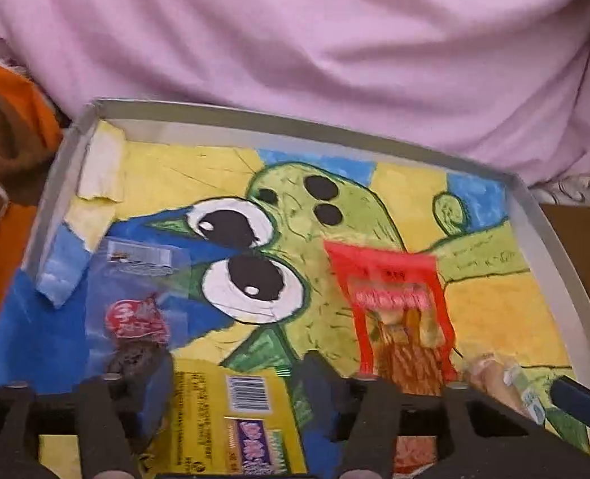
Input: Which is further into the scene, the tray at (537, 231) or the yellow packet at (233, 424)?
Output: tray
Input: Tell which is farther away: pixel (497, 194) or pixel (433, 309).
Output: pixel (497, 194)
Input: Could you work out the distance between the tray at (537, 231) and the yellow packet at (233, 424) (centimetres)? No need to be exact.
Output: 28
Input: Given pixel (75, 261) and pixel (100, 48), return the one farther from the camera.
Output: pixel (100, 48)
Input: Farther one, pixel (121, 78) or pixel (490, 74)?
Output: pixel (490, 74)
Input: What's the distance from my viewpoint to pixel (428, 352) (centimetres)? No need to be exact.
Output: 21
